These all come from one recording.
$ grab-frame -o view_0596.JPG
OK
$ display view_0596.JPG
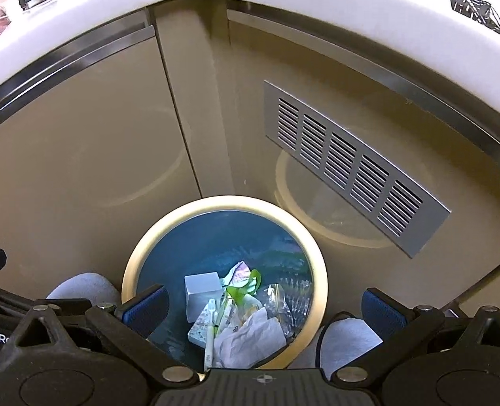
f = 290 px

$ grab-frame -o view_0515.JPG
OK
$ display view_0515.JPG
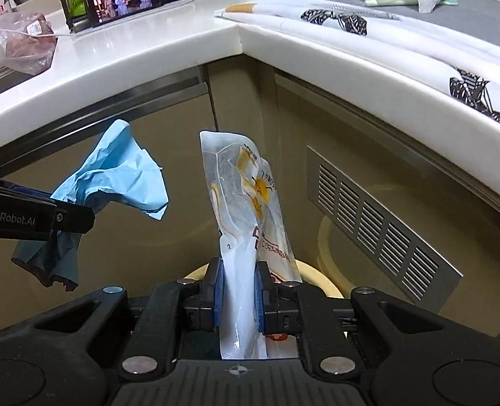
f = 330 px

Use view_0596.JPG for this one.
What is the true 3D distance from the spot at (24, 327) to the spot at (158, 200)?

about 42.2 cm

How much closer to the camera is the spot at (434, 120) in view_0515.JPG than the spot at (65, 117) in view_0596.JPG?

9.9 cm

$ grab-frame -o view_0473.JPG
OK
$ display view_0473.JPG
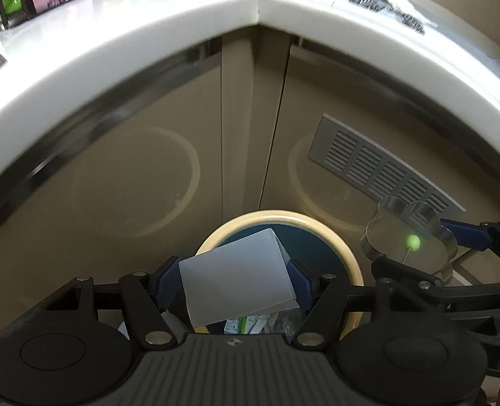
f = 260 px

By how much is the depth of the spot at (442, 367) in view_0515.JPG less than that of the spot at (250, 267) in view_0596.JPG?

54.7 cm

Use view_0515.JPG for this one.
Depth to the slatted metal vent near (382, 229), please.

about 32.2 cm

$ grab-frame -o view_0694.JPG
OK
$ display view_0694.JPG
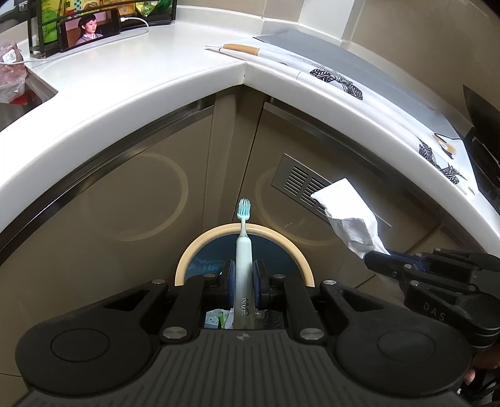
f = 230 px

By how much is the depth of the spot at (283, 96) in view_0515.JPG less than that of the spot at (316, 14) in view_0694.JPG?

11.3 cm

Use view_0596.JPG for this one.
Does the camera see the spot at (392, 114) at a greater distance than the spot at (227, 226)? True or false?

false

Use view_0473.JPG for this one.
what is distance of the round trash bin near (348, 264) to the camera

about 41.8 cm

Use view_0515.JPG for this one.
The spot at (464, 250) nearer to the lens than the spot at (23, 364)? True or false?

false

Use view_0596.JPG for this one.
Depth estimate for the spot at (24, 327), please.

about 6.6 cm

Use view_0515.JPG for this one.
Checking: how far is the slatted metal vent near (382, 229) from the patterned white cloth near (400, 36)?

about 18.6 cm

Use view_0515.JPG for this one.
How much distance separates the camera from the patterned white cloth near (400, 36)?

about 22.3 cm

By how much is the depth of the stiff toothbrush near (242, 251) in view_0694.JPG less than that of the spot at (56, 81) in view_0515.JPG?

17.2 cm

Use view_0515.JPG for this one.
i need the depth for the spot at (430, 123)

about 19.2 cm

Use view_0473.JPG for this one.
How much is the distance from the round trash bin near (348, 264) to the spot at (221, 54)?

about 37.4 cm

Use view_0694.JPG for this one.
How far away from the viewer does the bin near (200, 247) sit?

about 48.5 cm

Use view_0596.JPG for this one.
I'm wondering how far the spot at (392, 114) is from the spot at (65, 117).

about 33.6 cm

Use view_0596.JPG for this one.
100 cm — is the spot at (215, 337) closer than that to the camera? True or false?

true

